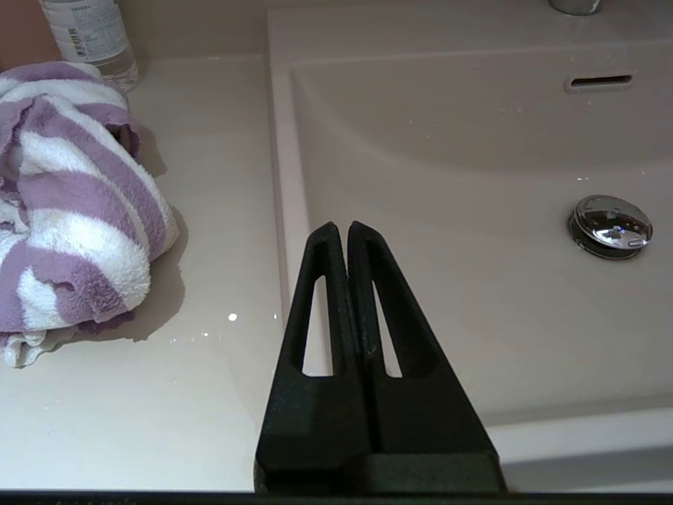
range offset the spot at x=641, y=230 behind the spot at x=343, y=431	32.9 centimetres.
